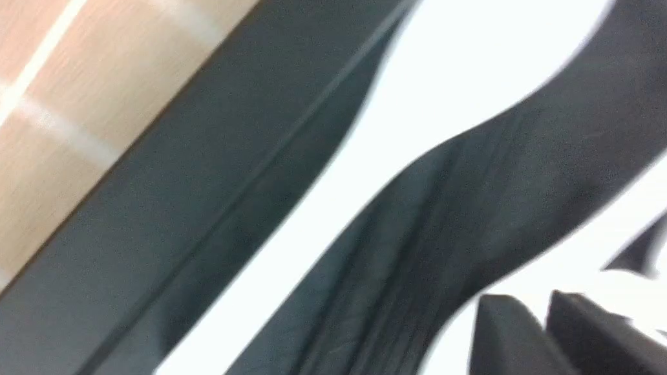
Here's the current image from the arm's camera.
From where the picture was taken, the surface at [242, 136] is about 0.135 m away.
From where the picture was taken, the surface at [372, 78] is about 0.156 m away.
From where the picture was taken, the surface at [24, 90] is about 0.139 m away.
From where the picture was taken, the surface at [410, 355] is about 0.201 m away.
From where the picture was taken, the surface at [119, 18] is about 0.143 m away.
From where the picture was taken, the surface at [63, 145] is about 0.146 m away.
